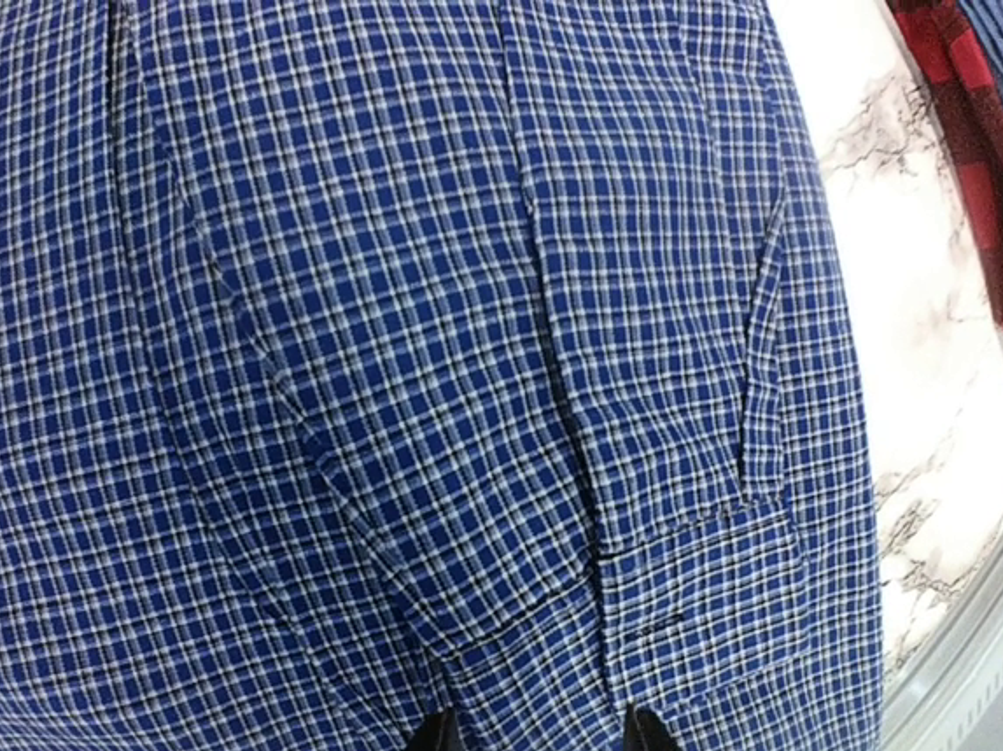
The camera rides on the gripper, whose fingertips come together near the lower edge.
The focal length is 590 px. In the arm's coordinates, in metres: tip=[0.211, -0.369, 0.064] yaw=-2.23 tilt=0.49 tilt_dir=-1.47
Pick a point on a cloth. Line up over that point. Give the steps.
Cloth: pixel (413, 380)
Spot straight below the gripper: (484, 652)
Gap right in the picture ≈ -0.011 m
Gap up in the picture ≈ 0.061 m
Picture right, in the arm's axes = (cos(yaw), sin(yaw)) = (cos(-2.23), sin(-2.23)) = (-0.612, -0.790)
Picture up, in the arm's axes = (-sin(yaw), cos(yaw)) = (0.790, -0.612)
Move = gap right × picture right + gap up × picture up = -0.011 × (-0.612, -0.790) + 0.061 × (0.790, -0.612) = (0.055, -0.029) m
Target = tip + move = (0.211, -0.369) + (0.055, -0.029) = (0.266, -0.398) m
Length of the move = √(0.055² + (-0.029)²) = 0.062 m
Lined up before the move (within 0.02 m)? 0.062 ≥ 0.02, so no
